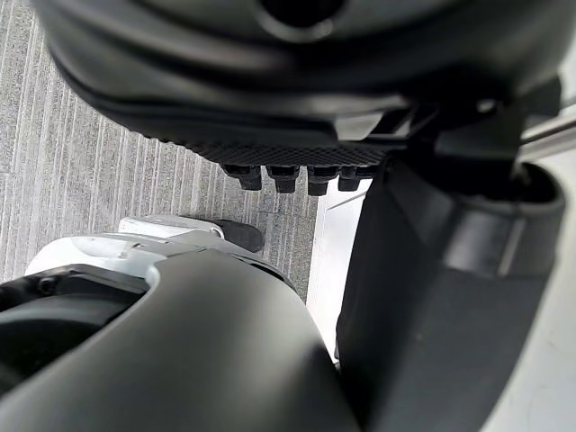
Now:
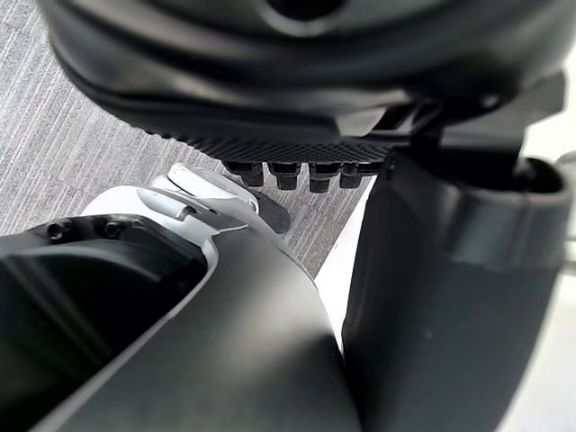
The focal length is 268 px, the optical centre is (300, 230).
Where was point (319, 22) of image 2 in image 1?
moved
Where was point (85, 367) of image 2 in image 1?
out of view
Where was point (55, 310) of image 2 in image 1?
out of view
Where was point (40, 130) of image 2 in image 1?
out of view
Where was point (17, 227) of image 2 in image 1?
hidden
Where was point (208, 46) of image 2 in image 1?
moved
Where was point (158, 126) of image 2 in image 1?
on the gripper
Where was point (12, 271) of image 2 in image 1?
out of view
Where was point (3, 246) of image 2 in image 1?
out of view
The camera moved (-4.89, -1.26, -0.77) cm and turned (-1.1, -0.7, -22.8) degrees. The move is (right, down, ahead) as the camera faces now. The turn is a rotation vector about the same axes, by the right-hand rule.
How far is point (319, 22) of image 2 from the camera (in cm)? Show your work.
Same point in image 1: it moved, so can't triangulate
Depth ≈ 4.2 cm
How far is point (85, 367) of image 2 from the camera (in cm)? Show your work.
Same point in image 1: out of view, so can't triangulate
Depth ≈ 7.5 cm
